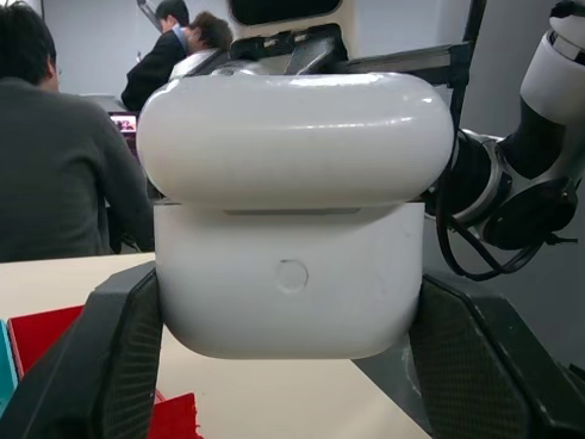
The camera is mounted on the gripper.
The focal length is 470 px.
1. Would the white case seen at column 288, row 272 go between two walls 100 mm apart?
yes
